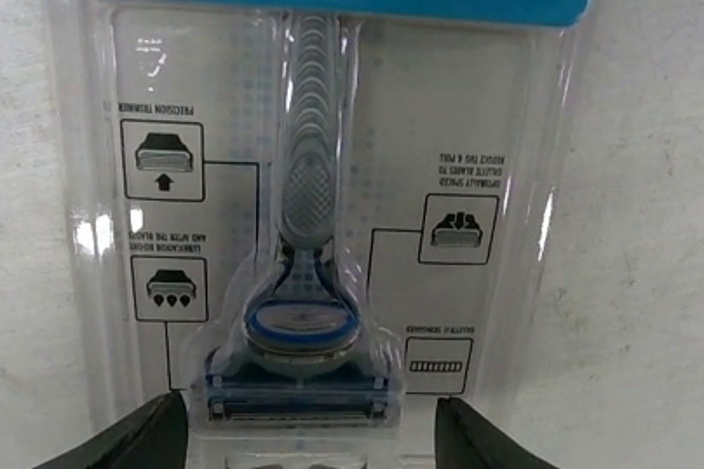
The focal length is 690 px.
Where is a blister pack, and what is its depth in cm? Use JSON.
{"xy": [311, 95], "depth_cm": 12.6}
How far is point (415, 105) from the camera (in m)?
0.137
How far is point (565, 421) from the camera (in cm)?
17.8
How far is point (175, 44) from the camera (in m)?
0.128
